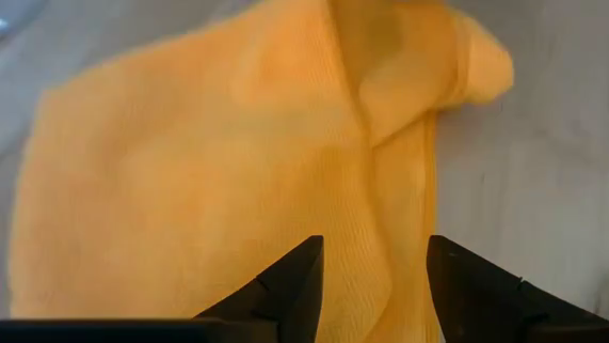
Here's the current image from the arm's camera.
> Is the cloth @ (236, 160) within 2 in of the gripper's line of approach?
nope
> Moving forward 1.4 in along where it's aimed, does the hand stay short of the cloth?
yep
